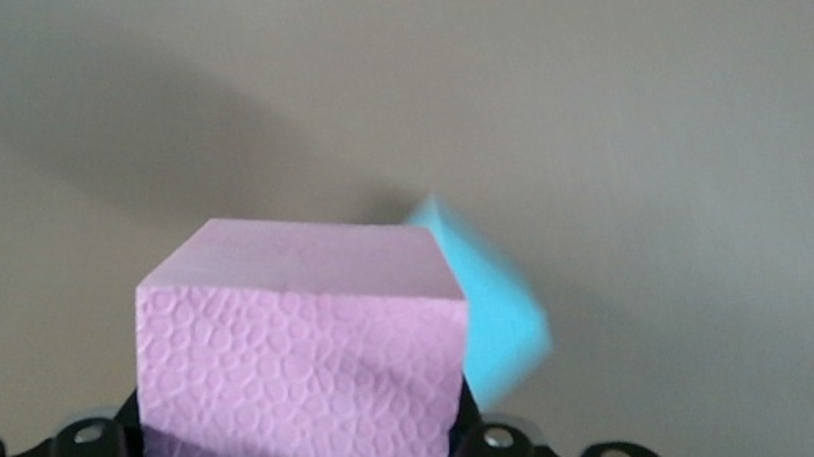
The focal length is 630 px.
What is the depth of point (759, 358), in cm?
31.3
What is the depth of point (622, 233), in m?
0.31
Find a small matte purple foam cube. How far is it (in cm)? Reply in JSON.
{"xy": [300, 345], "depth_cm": 11.7}
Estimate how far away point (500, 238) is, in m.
0.31
